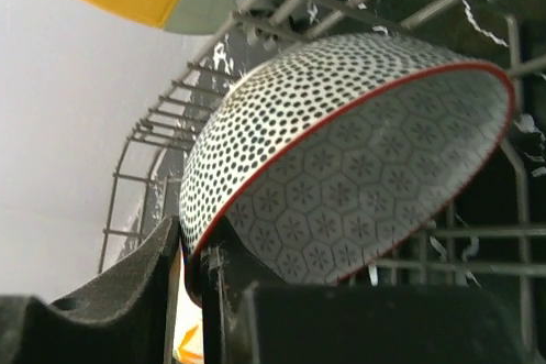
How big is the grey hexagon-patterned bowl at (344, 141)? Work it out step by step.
Physical span ≈ 11.1 cm
Opposite edges: (182, 181), (502, 135)
Apparent span = √((502 − 182)² + (181 − 135)²) = 323 px
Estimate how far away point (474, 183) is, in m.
0.169
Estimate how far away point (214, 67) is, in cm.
50.1
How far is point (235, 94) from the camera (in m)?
0.135
